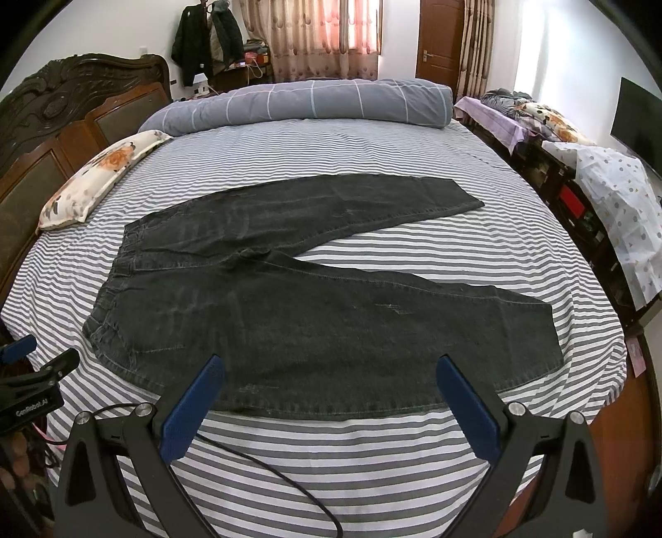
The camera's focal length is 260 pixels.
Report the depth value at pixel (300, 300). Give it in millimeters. Looks like 344 mm.
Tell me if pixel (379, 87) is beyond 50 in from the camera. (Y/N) N.
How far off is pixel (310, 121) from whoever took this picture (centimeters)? 87.8 cm, roughly.
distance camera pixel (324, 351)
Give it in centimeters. I'd say 30.1 cm.
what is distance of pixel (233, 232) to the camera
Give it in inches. Roughly 17.0 in from the viewpoint.
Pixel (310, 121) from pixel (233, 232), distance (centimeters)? I'd say 71.9 cm.
